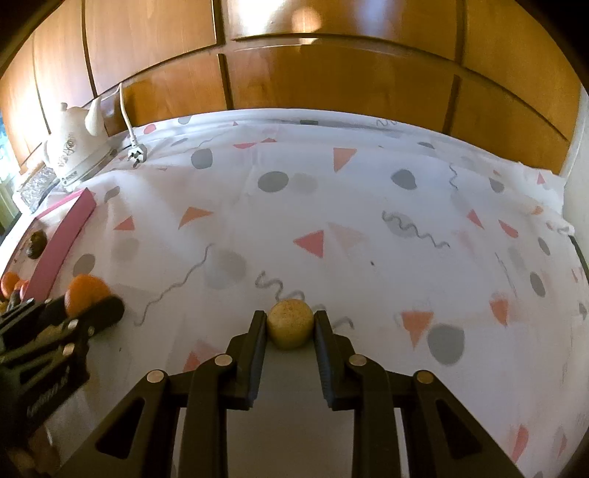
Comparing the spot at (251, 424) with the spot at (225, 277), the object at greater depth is the spot at (225, 277).
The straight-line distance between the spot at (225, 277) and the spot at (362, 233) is 4.3 in.
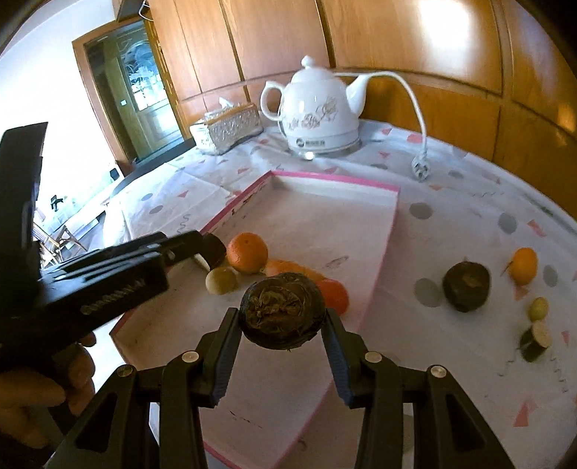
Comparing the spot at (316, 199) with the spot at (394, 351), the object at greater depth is the spot at (316, 199).
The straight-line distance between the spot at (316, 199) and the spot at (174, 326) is 8.9 in.
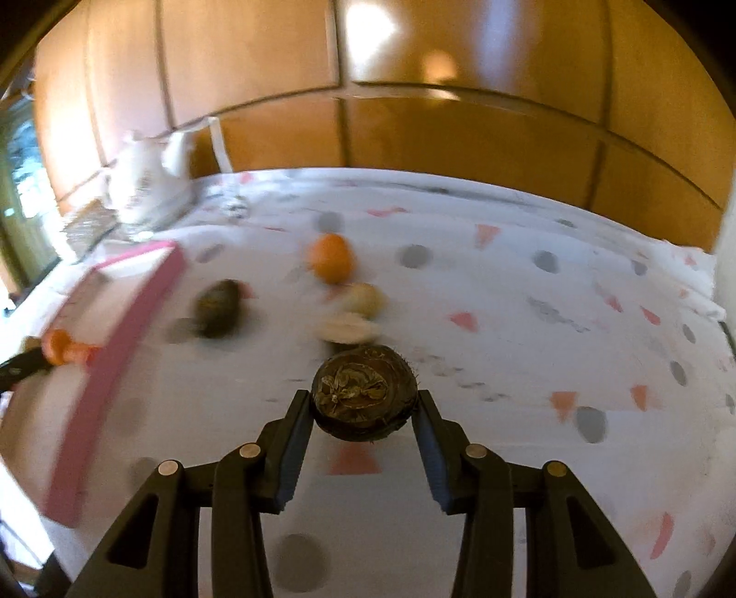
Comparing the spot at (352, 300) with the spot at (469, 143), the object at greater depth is the spot at (469, 143).
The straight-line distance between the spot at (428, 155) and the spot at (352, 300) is 11.4 in.
